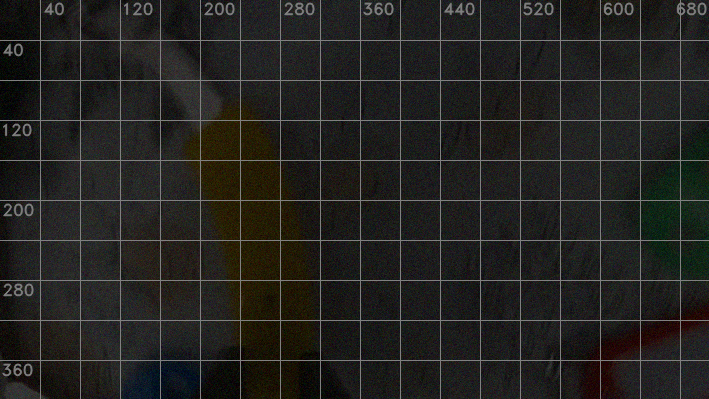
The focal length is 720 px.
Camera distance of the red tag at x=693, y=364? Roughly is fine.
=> Estimated at 14 centimeters.
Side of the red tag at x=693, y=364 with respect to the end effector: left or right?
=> Right, I think.
